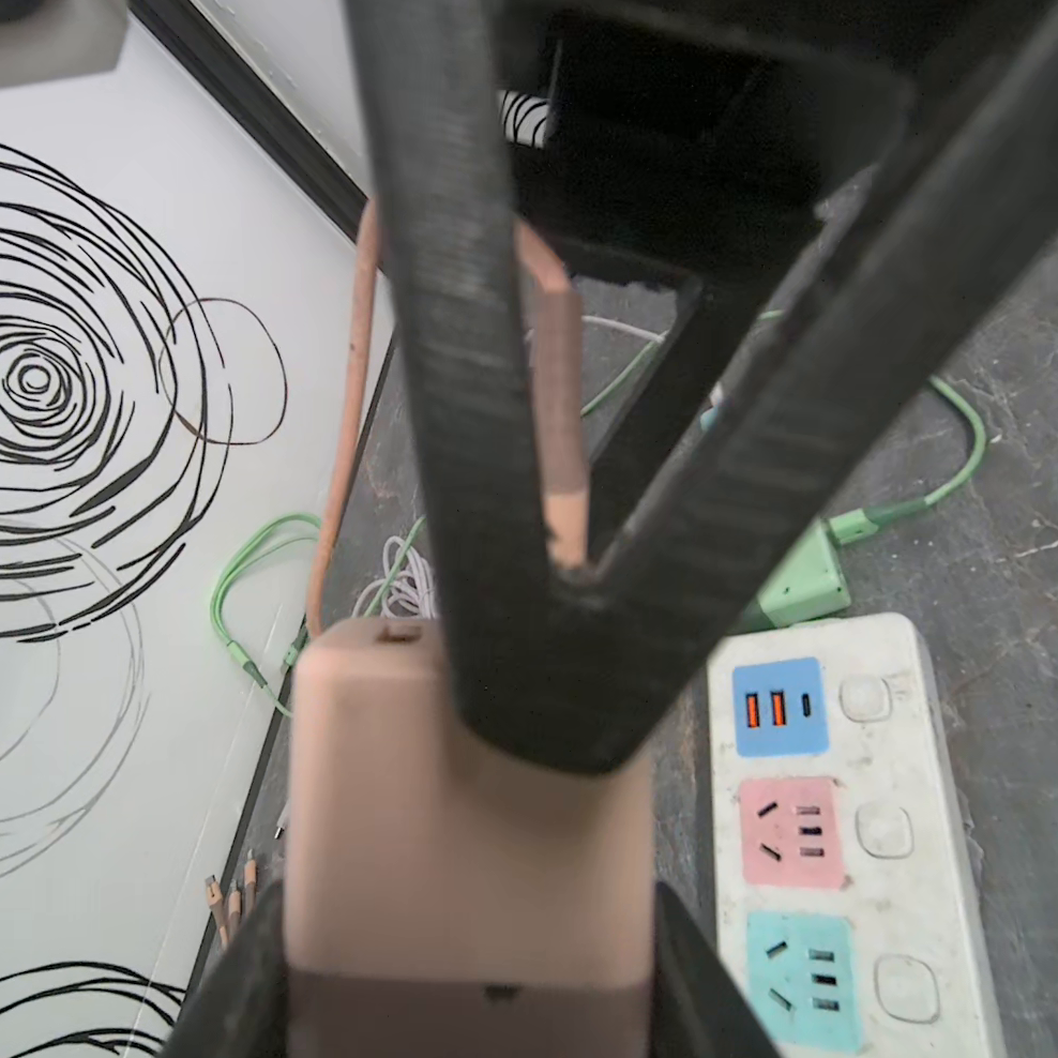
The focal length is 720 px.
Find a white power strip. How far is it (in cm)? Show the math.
Position in the image: (852, 932)
Edges: (717, 914), (968, 868)
Span in the image = sqrt((968 - 717)^2 + (914 - 868)^2) = 255 px
Real span ≈ 8.1 cm
Distance = focal length * real span / span in the image = 720 * 8.1 / 255 = 22.9 cm
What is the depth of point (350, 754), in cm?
7.7
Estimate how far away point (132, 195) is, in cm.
56.5
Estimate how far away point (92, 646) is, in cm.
49.5
